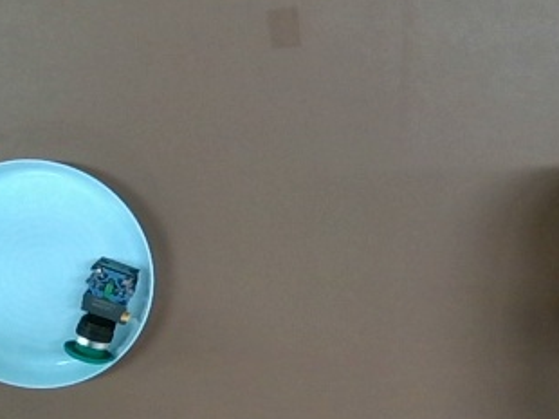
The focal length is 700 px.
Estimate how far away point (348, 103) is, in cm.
54.9
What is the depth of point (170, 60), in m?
0.537
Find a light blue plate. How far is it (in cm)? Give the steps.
Pixel: (13, 239)
Opposite edges: (34, 161), (34, 387)
Size in pixels = 387 - 161 = 226 px
Real size: about 18.2 cm
Depth = focal length * real size / size in pixels = 700 * 18.2 / 226 = 56.4 cm
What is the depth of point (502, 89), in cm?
55.2
